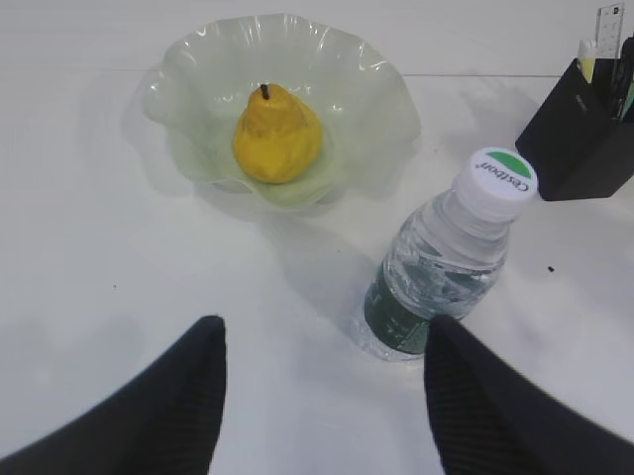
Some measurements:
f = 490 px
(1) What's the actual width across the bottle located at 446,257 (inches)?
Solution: 2.2 inches
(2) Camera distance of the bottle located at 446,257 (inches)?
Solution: 9.5 inches
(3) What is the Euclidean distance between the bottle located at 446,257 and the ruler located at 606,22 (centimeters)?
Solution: 28.3 centimeters
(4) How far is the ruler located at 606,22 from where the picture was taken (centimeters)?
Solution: 38.9 centimeters
